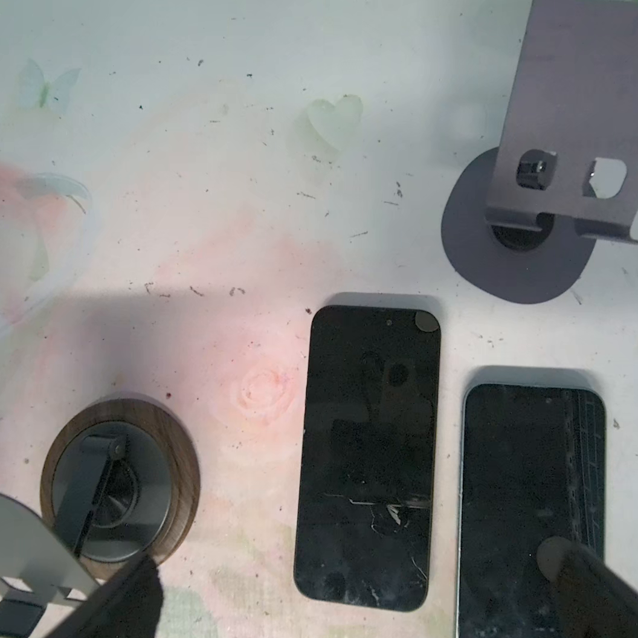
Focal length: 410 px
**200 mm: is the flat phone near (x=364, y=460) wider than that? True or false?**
False

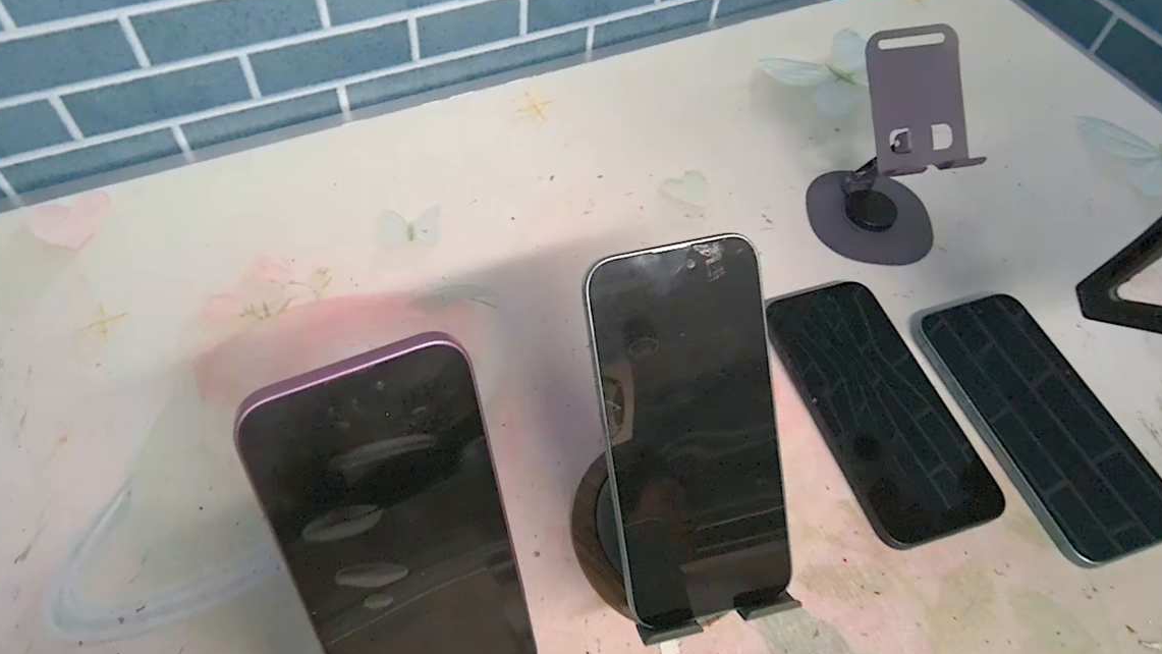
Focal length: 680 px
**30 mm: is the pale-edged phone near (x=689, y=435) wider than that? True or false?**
True

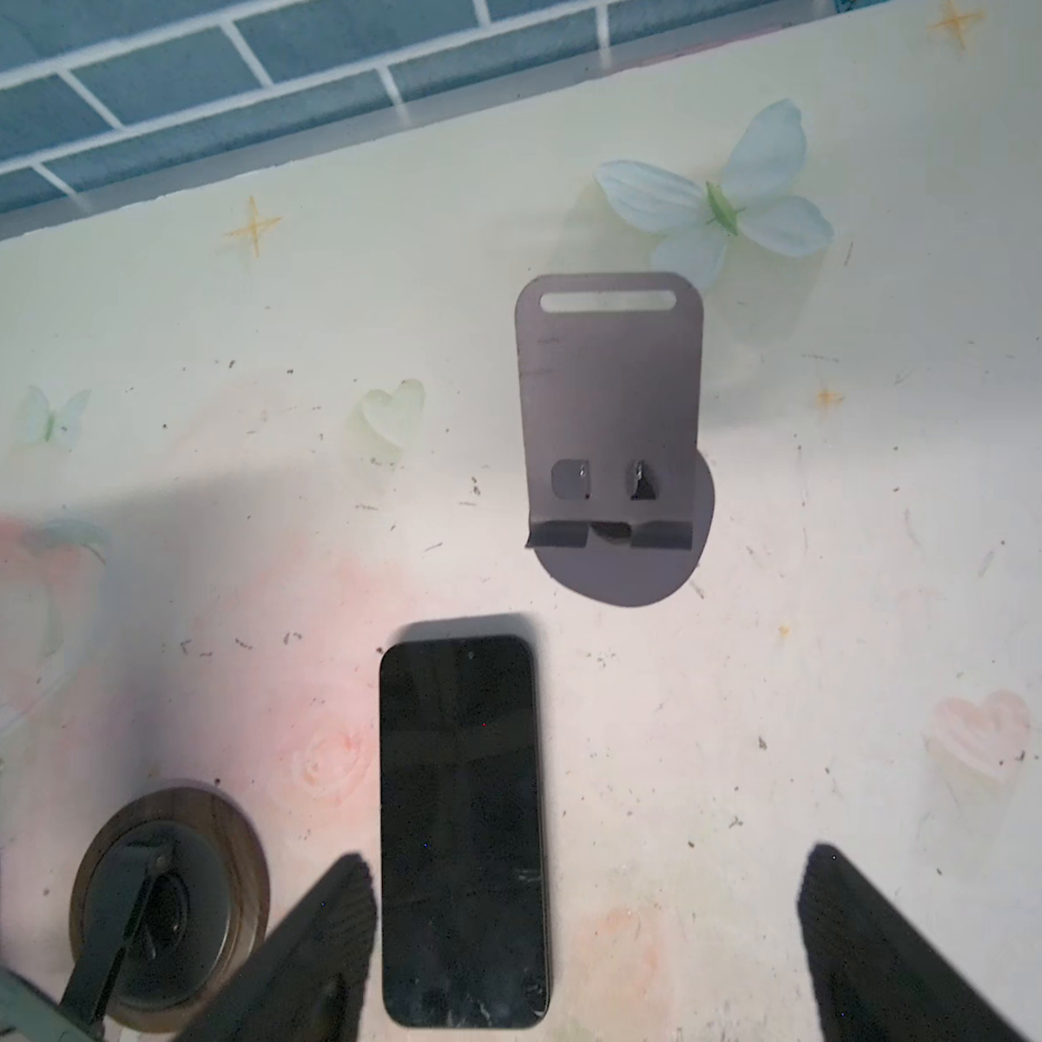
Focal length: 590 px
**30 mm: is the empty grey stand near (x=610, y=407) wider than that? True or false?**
True

